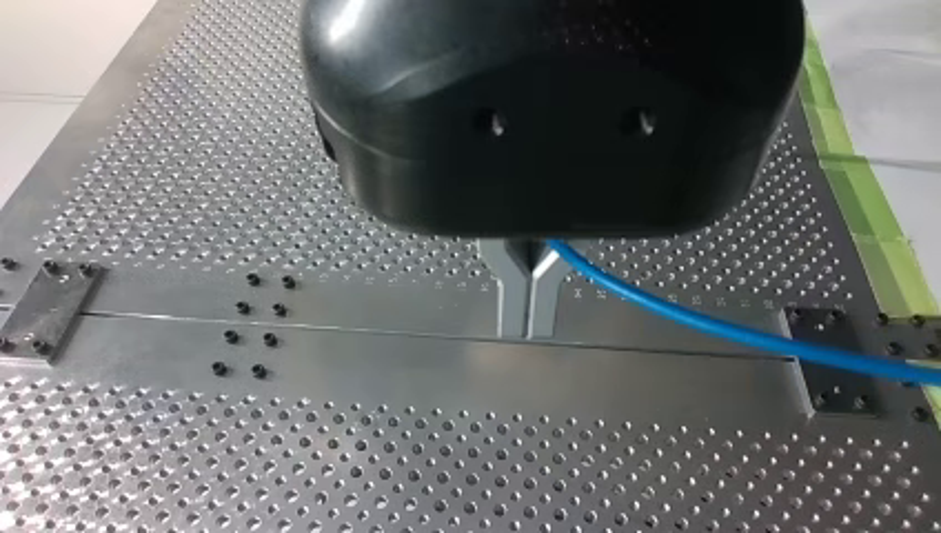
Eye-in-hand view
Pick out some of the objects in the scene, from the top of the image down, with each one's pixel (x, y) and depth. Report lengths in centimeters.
1. silver metal plate: [41, 325]; 53.4 cm
2. silver metal plate: [143, 425]; 48.5 cm

